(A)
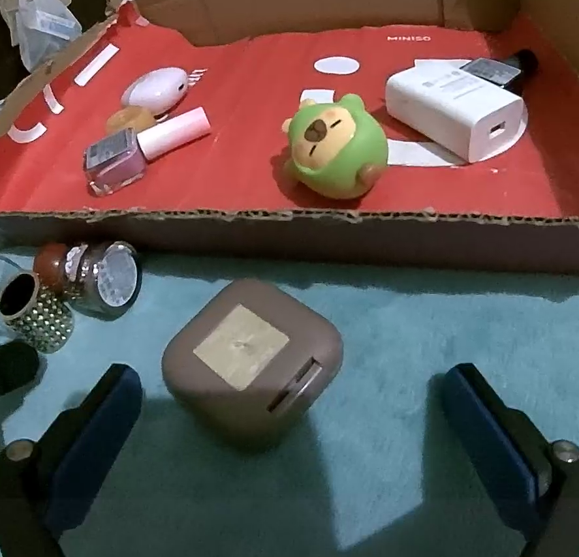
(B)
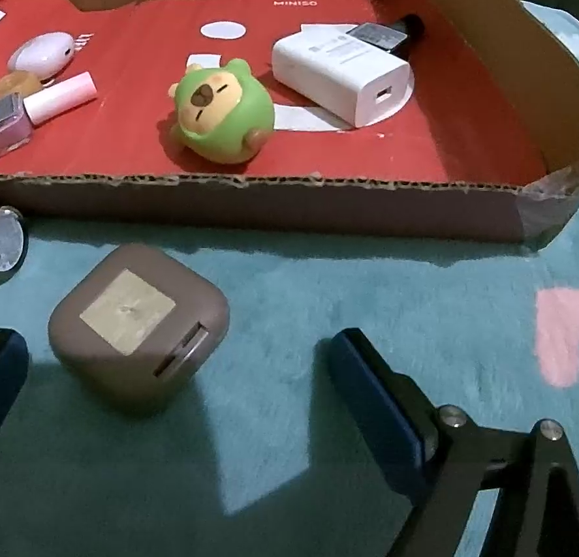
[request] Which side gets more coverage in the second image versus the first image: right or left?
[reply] right
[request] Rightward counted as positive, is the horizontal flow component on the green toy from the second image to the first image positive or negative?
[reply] positive
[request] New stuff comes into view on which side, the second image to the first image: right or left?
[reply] left
